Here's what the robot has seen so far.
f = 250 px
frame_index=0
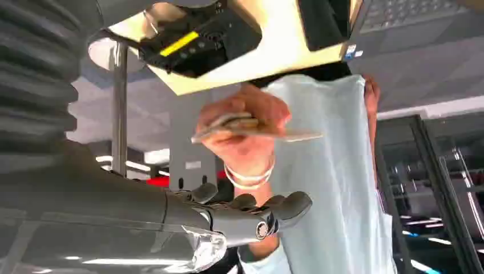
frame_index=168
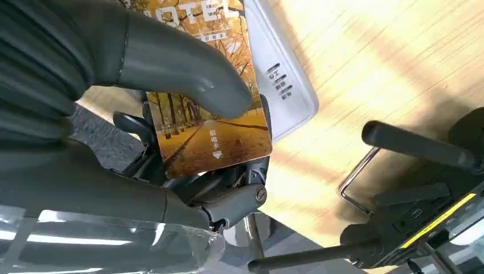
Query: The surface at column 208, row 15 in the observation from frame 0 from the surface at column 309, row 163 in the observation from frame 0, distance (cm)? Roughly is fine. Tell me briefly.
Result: About 37 cm, straight-line.
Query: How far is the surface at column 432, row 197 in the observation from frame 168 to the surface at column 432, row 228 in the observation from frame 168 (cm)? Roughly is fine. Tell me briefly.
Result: They're about 4 cm apart.
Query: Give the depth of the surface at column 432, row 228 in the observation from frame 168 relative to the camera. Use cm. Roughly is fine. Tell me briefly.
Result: 22 cm, roughly.
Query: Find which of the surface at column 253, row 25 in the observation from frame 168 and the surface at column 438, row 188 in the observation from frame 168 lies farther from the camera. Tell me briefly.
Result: The surface at column 438, row 188 in the observation from frame 168 is further away.
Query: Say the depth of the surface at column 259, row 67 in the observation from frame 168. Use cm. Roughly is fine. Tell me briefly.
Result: 15 cm, roughly.
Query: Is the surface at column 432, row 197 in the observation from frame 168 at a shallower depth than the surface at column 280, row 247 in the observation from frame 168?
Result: Yes
